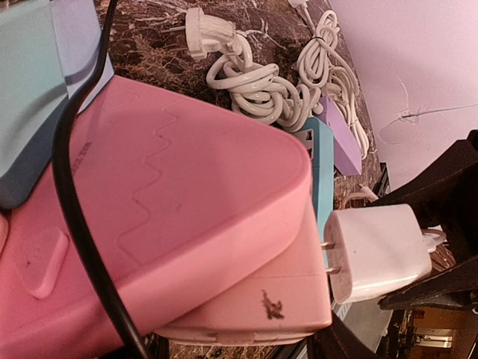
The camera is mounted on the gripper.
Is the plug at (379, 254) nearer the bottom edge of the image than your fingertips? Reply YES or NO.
NO
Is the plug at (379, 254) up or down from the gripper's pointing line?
up
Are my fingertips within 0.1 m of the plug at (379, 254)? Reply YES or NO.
YES
